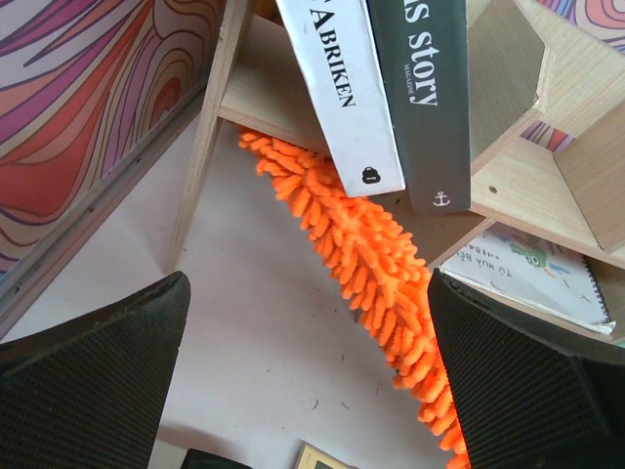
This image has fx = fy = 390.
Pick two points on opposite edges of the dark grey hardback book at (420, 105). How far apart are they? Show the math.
Real size: about 4.0 cm
Endpoints: (390, 107), (468, 104)
Apparent size = sqrt((468 - 390)^2 + (107 - 104)^2) = 78 px
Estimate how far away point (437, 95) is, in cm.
19.4
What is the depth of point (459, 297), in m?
0.117
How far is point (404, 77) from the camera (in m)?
0.188
